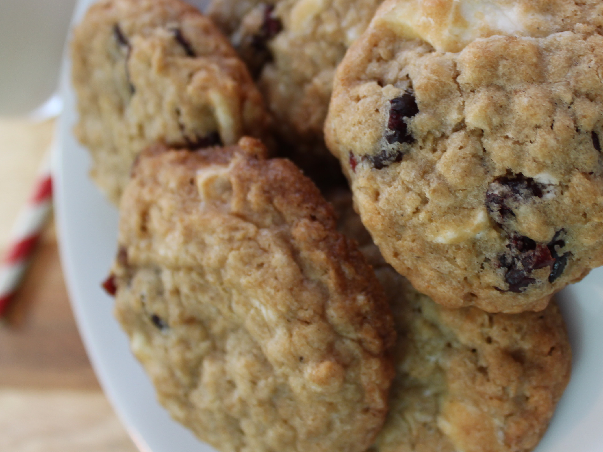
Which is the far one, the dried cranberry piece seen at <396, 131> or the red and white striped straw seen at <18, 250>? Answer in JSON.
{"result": "red and white striped straw"}
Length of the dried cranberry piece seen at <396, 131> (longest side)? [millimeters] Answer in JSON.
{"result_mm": 15}
